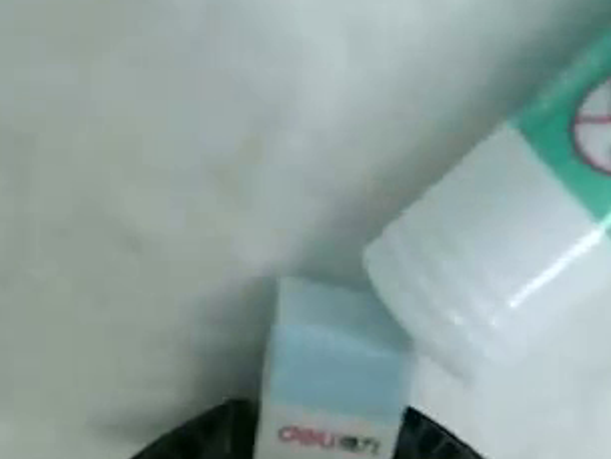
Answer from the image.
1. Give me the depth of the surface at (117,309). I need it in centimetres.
Close to 14.0 centimetres.
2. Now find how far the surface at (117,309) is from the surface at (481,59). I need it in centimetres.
I'd say 6.6 centimetres.
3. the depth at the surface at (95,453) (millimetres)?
Close to 148 millimetres.
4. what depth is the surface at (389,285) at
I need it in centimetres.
The depth is 12.2 centimetres.
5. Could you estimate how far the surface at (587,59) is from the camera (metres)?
The camera is 0.116 metres from the surface at (587,59).
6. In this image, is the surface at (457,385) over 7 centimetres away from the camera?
yes
